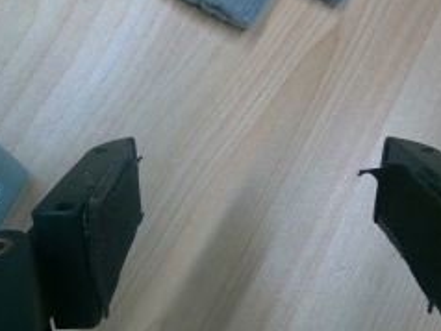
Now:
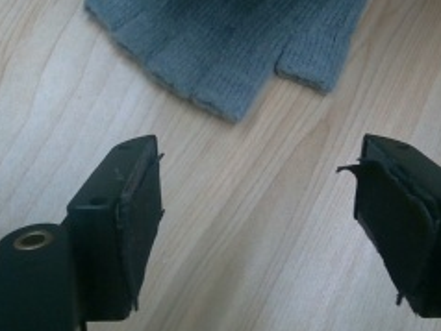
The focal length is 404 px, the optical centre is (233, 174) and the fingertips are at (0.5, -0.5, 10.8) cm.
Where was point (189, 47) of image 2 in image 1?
out of view
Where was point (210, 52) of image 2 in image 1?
out of view
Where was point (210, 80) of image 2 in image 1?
out of view
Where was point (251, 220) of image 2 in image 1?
[257, 125]
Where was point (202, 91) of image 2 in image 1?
out of view
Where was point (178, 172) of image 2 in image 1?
[185, 79]
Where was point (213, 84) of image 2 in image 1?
out of view
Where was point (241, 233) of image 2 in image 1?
[246, 138]
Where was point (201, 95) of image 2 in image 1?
out of view
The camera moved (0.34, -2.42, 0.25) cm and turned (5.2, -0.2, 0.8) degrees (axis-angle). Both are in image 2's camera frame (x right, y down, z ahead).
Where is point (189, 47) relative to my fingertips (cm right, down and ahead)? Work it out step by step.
Same point in image 1: out of view, so can't triangulate
Estimated depth: about 18.3 cm
Right of the camera = (x - centre x) * depth / focal length = (189 - 233) * 18.3 / 404 = -2.0 cm
Down from the camera = (y - centre y) * depth / focal length = (47 - 174) * 18.3 / 404 = -5.8 cm
From the fingertips = (right, down, depth) - fingertips = (-2.0, -5.8, 18.3) - (0.5, -0.5, 10.8) = (-2.5, -5.3, 7.5) cm
Would the fingertips close on that exact spot? no
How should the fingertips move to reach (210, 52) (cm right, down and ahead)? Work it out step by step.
Same point in image 1: out of view, so can't triangulate
Estimated depth: about 18.3 cm
Right of the camera = (x - centre x) * depth / focal length = (210 - 233) * 18.3 / 404 = -1.0 cm
Down from the camera = (y - centre y) * depth / focal length = (52 - 174) * 18.3 / 404 = -5.5 cm
From the fingertips = (right, down, depth) - fingertips = (-1.0, -5.5, 18.3) - (0.5, -0.5, 10.8) = (-1.5, -5.0, 7.5) cm
Would the fingertips close on that exact spot? no
